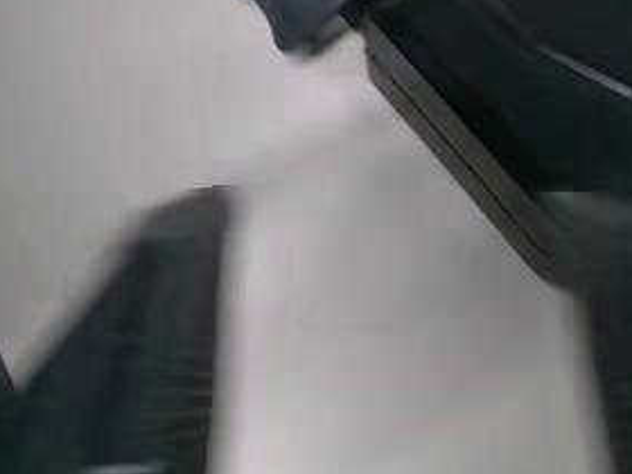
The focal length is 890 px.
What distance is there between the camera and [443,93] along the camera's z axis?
186mm

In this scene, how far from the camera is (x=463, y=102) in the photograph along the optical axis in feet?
0.605

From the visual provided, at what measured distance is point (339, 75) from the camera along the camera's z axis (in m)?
0.221

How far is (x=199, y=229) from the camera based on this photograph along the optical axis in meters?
0.087

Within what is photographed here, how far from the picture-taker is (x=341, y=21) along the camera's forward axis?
0.737 feet

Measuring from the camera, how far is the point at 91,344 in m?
0.070

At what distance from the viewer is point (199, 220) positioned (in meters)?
0.089

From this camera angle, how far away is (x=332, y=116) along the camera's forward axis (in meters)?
0.217

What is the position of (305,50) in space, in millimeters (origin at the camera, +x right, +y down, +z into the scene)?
(-3, -48, 225)

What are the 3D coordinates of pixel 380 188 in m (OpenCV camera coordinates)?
(0.015, -0.011, 0.206)

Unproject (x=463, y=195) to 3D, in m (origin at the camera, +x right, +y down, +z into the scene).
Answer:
(0.033, -0.010, 0.202)

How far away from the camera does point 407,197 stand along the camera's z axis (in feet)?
0.670
